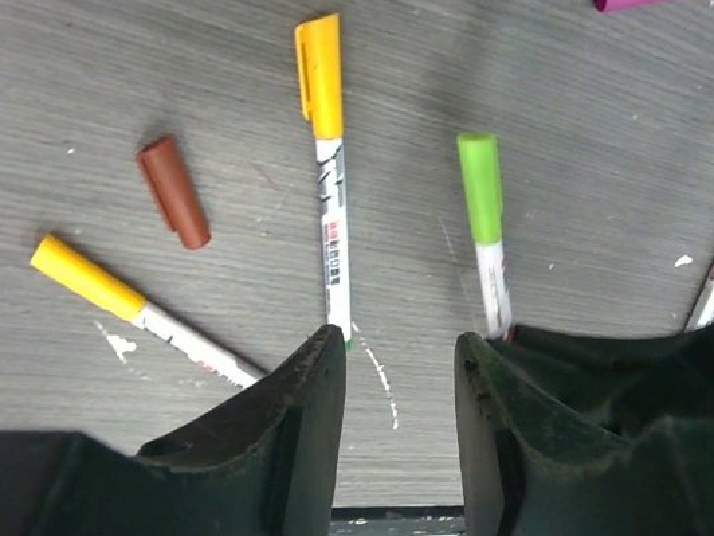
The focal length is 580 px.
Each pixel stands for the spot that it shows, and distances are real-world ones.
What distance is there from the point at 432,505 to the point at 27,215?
0.891 feet

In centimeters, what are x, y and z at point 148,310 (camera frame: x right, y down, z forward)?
(-8.1, 1.7, 23.3)

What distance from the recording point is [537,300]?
28.9 centimetres

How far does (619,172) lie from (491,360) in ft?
0.60

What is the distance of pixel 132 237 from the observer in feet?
0.74

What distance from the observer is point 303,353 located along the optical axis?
0.407 ft

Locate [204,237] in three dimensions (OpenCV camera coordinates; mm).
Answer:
(-56, -12, 223)

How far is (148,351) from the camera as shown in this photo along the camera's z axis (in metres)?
0.25

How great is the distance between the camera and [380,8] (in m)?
0.20

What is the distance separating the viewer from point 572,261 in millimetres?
281

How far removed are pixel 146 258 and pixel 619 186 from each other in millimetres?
210

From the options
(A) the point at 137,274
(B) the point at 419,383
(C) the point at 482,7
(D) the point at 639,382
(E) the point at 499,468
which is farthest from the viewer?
(B) the point at 419,383

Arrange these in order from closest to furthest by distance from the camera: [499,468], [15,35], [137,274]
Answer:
[499,468]
[15,35]
[137,274]

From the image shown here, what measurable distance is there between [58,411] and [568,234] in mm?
242

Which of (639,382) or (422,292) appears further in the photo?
(422,292)

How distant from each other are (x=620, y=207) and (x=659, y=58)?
69 mm

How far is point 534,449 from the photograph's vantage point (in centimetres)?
6.9

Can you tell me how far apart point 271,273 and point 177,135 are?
0.07 meters

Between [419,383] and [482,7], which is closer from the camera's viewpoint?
[482,7]

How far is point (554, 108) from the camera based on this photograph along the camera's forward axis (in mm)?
236

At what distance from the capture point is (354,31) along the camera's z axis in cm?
20.5

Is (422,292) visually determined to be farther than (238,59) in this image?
Yes

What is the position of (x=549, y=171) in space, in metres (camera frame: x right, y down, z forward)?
(0.086, -0.043, 0.251)
